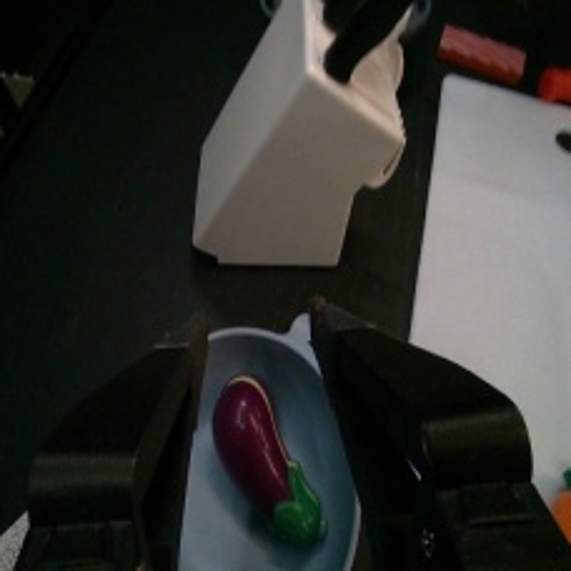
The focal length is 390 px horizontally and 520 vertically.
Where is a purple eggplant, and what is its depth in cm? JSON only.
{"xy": [246, 437], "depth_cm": 25.0}
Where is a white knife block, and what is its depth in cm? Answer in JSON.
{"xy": [284, 161], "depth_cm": 24.7}
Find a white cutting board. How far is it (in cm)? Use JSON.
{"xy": [494, 291], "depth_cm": 32.2}
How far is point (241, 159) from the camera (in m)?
0.273
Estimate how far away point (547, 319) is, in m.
0.311
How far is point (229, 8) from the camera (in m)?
0.491
